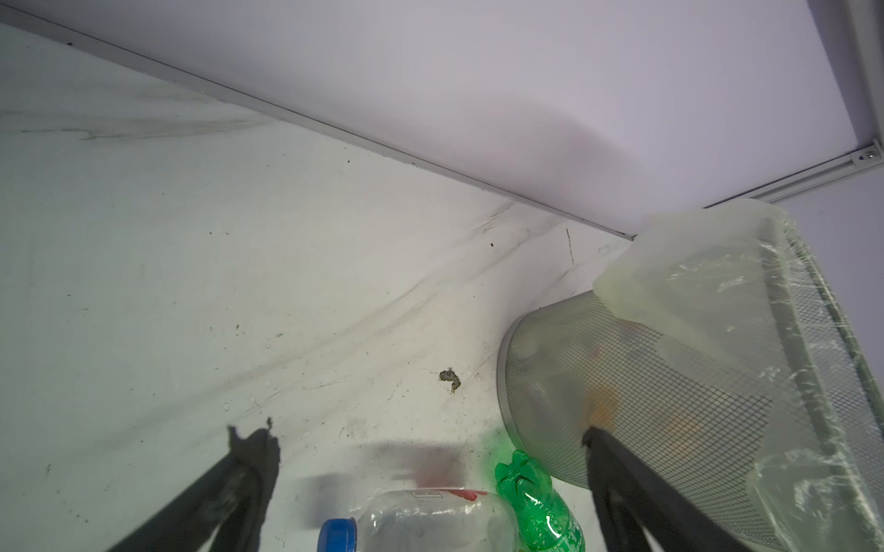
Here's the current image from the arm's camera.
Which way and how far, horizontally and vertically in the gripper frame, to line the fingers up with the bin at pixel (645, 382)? right by 178 mm, down by 109 mm
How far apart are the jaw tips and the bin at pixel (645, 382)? 247 mm
